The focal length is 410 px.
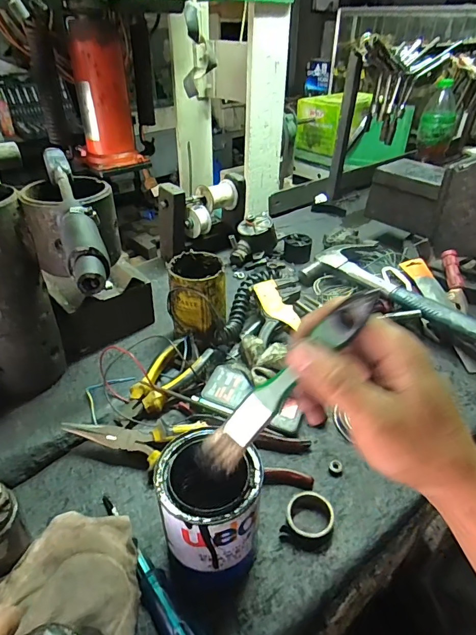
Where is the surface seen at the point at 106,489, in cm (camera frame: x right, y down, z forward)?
(-13.3, 17.5, 41.4)

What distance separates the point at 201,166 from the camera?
4.141 feet

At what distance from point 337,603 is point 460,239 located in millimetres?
592

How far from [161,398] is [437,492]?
0.316 metres

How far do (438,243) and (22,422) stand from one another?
702mm

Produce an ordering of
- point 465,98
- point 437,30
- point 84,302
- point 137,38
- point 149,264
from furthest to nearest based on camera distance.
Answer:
point 437,30 > point 465,98 > point 137,38 > point 149,264 > point 84,302

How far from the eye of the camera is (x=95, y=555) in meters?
0.336

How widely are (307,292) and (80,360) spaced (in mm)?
377

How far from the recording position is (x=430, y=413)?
0.222 meters

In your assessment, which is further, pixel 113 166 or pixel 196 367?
pixel 113 166

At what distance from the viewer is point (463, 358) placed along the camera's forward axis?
0.571 meters

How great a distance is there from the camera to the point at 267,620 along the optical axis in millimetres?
324

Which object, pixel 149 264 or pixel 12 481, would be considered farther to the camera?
pixel 149 264

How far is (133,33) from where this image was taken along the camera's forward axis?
2.775 ft

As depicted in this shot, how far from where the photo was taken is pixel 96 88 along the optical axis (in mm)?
804

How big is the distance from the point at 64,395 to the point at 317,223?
695mm

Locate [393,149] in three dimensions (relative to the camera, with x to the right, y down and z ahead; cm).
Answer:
(53.9, -58.6, 141.8)

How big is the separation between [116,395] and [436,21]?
185.1 cm

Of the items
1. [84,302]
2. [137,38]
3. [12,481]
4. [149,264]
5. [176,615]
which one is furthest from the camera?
[137,38]

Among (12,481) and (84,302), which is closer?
(12,481)

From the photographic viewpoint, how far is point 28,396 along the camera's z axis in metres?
0.492

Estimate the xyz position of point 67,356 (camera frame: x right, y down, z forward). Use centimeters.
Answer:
(-22.5, 5.2, 54.0)

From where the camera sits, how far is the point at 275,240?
0.800m
